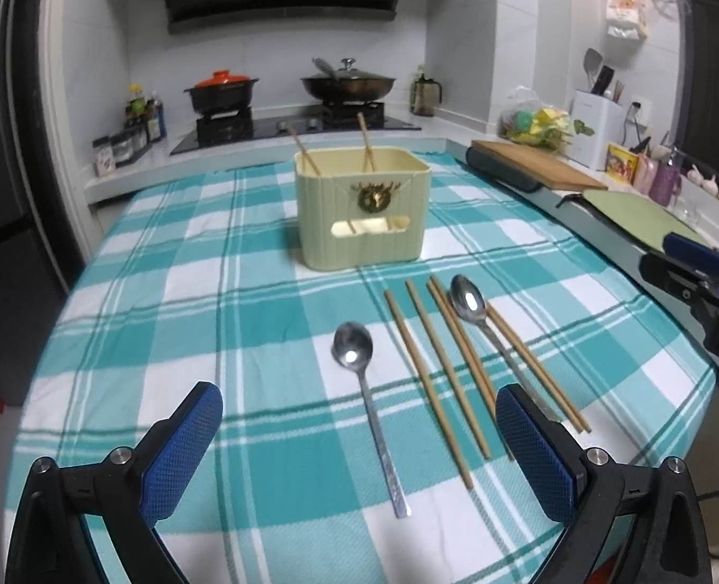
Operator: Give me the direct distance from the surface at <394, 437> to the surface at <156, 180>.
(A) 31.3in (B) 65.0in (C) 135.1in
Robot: (A) 31.3in
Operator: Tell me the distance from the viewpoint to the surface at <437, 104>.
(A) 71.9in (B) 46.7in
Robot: (B) 46.7in
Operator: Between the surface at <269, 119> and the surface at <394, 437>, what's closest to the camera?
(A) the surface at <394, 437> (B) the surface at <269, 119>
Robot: (A) the surface at <394, 437>
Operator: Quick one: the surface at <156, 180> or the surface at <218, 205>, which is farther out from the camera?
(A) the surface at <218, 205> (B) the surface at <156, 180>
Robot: (B) the surface at <156, 180>
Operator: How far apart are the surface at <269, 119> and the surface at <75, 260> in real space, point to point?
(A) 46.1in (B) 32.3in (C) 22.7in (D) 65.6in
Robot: (B) 32.3in
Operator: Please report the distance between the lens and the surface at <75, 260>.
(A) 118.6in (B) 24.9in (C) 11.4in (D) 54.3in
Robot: (B) 24.9in
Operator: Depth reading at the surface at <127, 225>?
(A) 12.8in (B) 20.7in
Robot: (B) 20.7in
